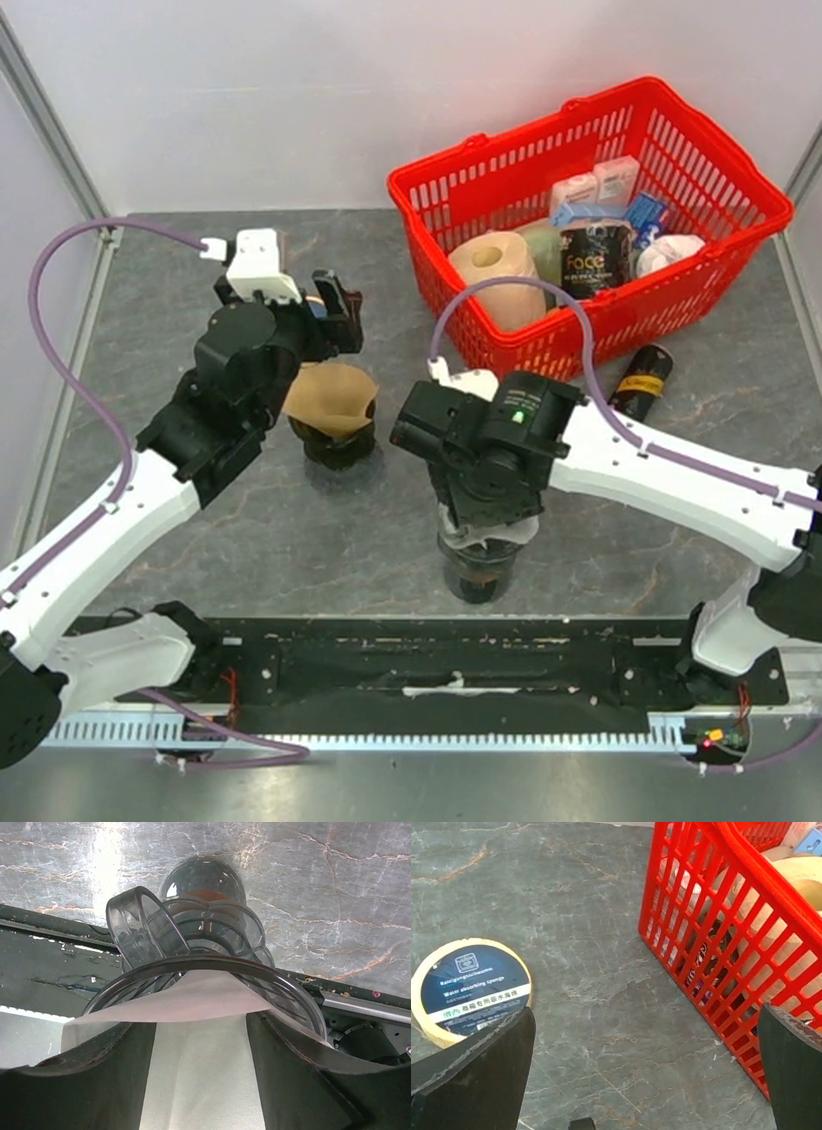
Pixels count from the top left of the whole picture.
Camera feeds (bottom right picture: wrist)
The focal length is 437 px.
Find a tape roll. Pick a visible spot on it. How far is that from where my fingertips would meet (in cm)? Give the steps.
Where the fingertips would meet: at (646, 1018), depth ~ 14.9 cm
Tape roll: at (468, 988), depth ~ 39.8 cm
Ahead = object depth - fingertip depth = 39.8 - 14.9 = 24.9 cm
Right of the fingertips ~ -16.6 cm
Down from the fingertips ~ 0.4 cm
Total distance = sqrt(ahead**2 + right**2 + down**2) = sqrt(24.9**2 + (-16.6)**2 + 0.4**2) = 29.9 cm
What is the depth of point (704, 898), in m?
0.37
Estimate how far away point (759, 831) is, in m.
0.54
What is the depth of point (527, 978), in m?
0.42
